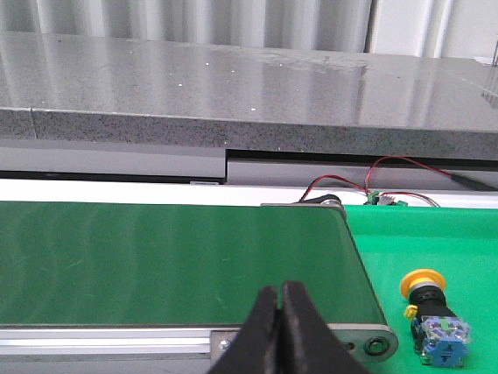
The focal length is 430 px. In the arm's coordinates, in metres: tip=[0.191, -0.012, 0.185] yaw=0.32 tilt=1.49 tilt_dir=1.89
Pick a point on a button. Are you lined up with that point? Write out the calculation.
Button: pixel (434, 317)
Going straight down, the gripper lands: below the image
Offset right in the image ≈ 0.117 m
Offset up in the image ≈ 0.168 m
Image right, in the arm's axes = (cos(yaw), sin(yaw)) = (cos(0.32), sin(0.32)) = (0.949, 0.315)
Image up, in the arm's axes = (-sin(yaw), cos(yaw)) = (-0.315, 0.949)
Move = offset right × image right + offset up × image up = 0.117 × (0.949, 0.315) + 0.168 × (-0.315, 0.949) = (0.058, 0.196) m
New position = tip + move = (0.191, -0.012) + (0.058, 0.196) = (0.249, 0.184) m
Distance to move = √(0.058² + 0.196²) = 0.204 m
Lined up (within 0.02 m)? 0.204 ≥ 0.02, so no
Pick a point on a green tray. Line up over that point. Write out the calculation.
Green tray: pixel (490, 253)
Going straight down, the gripper lands: below the image
Offset right in the image ≈ 0.225 m
Offset up in the image ≈ 0.303 m
Image right, in the arm's axes = (cos(yaw), sin(yaw)) = (cos(0.32), sin(0.32)) = (0.949, 0.315)
Image up, in the arm's axes = (-sin(yaw), cos(yaw)) = (-0.315, 0.949)
Move = offset right × image right + offset up × image up = 0.225 × (0.949, 0.315) + 0.303 × (-0.315, 0.949) = (0.118, 0.358) m
New position = tip + move = (0.191, -0.012) + (0.118, 0.358) = (0.309, 0.346) m
Distance to move = √(0.118² + 0.358²) = 0.377 m
Lined up before the move (within 0.02 m)? 0.377 ≥ 0.02, so no
